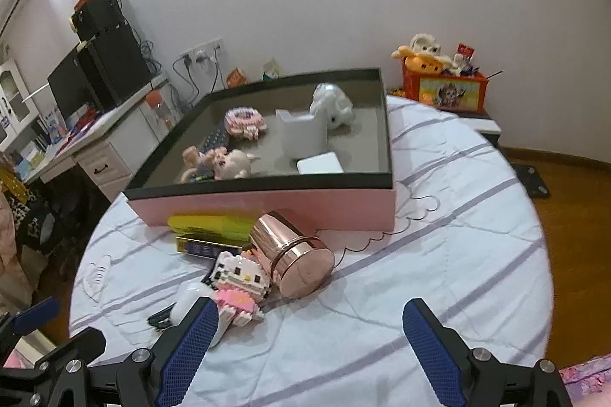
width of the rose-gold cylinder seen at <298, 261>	1.4in
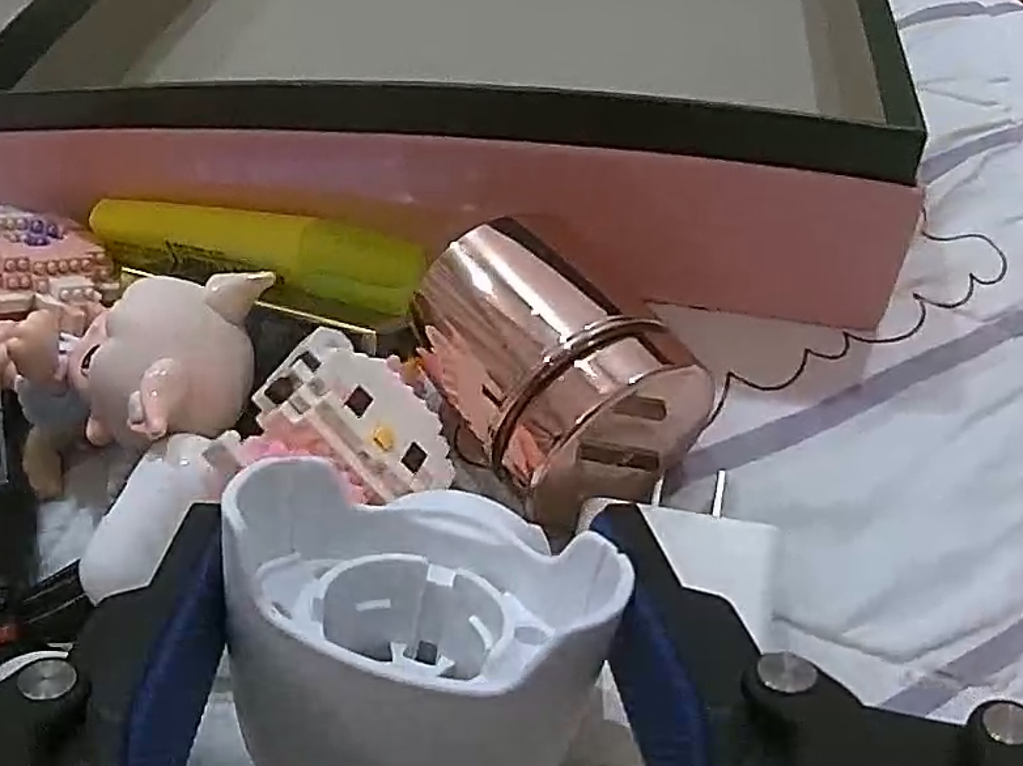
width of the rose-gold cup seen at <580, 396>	1.4in
